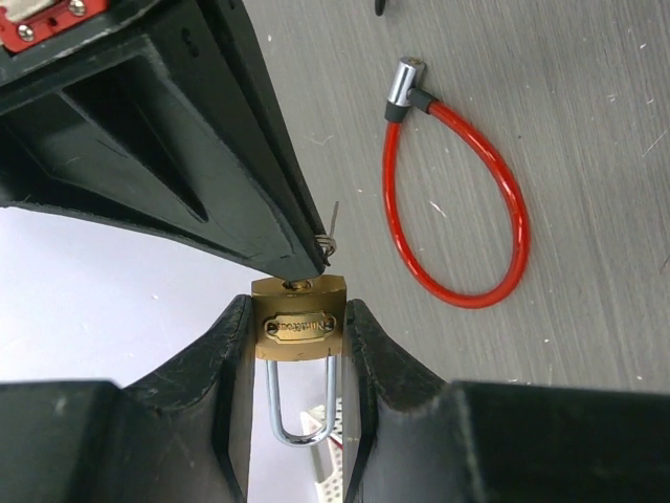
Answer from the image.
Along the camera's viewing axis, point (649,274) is 0.34 metres out.
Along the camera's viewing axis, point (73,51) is 0.07 metres out.
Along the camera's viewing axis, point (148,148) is 0.10 metres out.
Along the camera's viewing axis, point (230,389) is 0.08 metres out.
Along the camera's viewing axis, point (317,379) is 0.78 metres out.
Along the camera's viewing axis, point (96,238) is 0.62 metres out.
